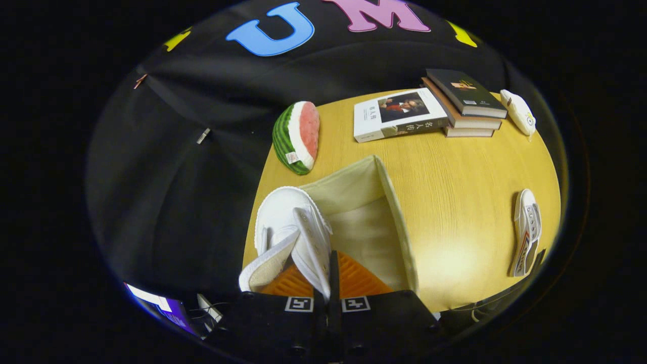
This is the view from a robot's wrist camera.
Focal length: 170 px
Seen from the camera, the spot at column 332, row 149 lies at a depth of 511 millimeters.
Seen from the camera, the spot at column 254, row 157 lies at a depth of 991 millimeters.
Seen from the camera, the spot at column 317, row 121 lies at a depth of 523 millimeters.
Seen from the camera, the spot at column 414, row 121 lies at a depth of 348 millimeters.
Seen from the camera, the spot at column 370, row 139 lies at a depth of 448 millimeters.
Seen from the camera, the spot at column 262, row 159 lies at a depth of 1020 millimeters.
